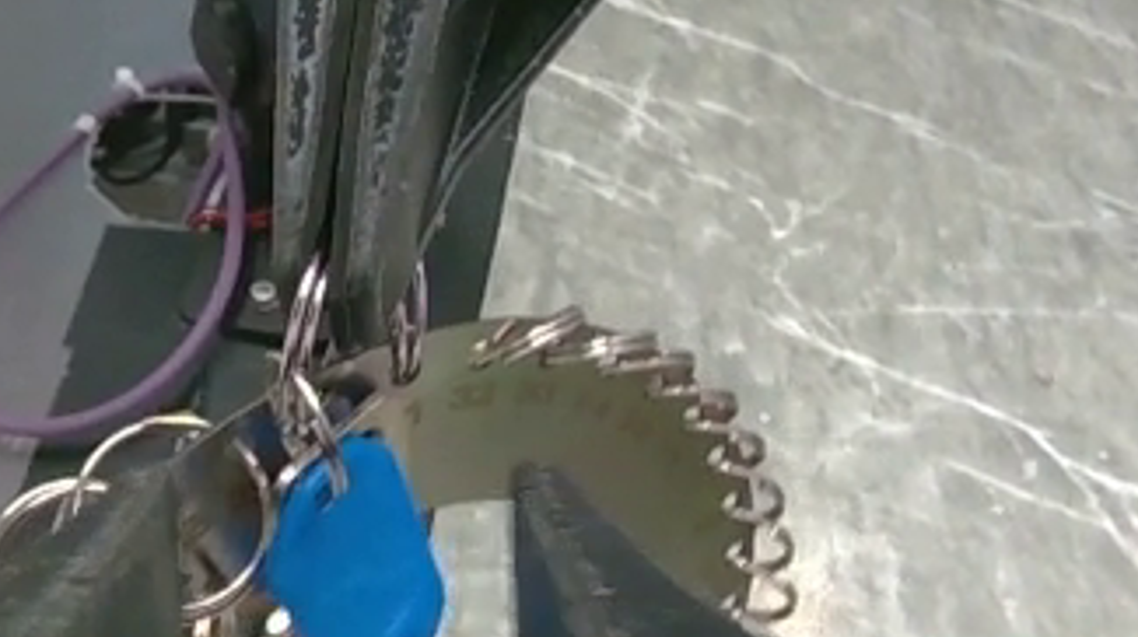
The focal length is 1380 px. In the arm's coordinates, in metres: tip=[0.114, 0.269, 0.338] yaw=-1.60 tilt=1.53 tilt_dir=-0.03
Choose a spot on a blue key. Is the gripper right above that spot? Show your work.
Blue key: at (351, 572)
Spot straight below the gripper: (344, 516)
Offset right in the picture ~ 0.001 m
Offset up in the picture ~ -0.003 m
Picture right, in the arm's axes = (cos(yaw), sin(yaw)) = (cos(-1.60), sin(-1.60)) = (-0.029, -1.000)
Picture up, in the arm's axes = (-sin(yaw), cos(yaw)) = (1.000, -0.029)
Move = offset right * picture right + offset up * picture up = 0.001 * (-0.029, -1.000) + (-0.003) * (1.000, -0.029) = (-0.003, -0.001) m
New position = tip + move = (0.114, 0.269) + (-0.003, -0.001) = (0.111, 0.268) m
Distance to move = sqrt((-0.003)**2 + (-0.001)**2) = 0.003 m
Lined up (within 0.02 m)? 0.003 < 0.02, so yes
